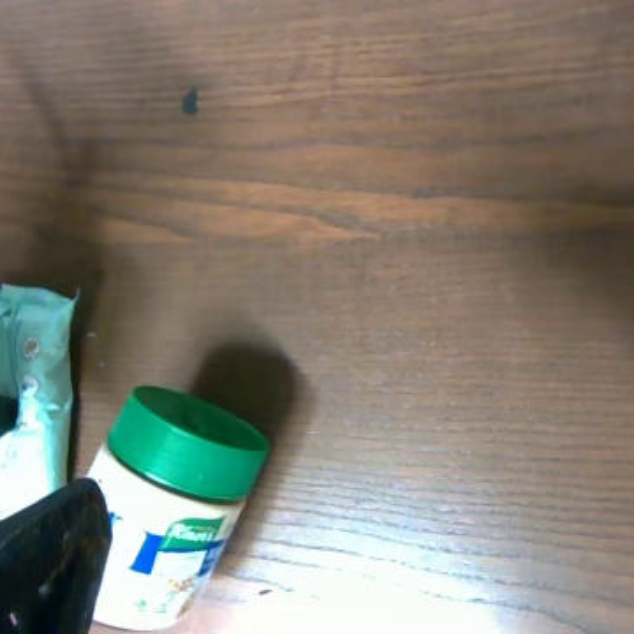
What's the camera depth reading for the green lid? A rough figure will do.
It's 227 mm away.
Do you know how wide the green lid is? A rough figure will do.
The green lid: about 63 mm.
